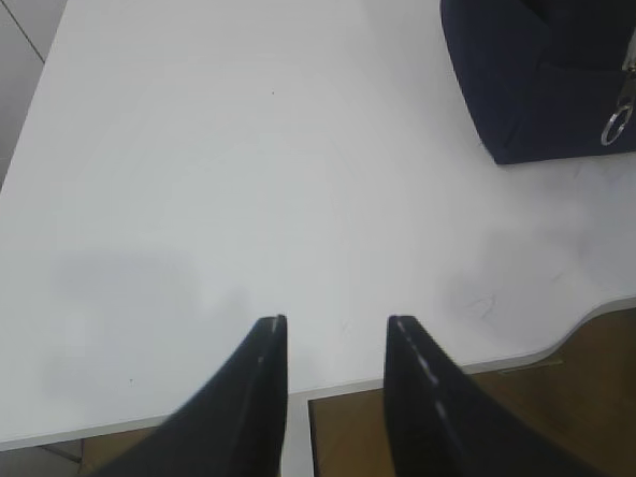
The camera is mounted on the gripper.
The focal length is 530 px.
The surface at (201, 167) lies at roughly 46.0 centimeters from the camera.
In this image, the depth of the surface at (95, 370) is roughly 36.9 centimeters.
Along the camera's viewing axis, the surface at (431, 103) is 45.4 centimeters out.
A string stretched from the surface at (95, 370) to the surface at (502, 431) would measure 34.9 centimeters.
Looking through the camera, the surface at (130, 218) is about 44.1 centimeters away.
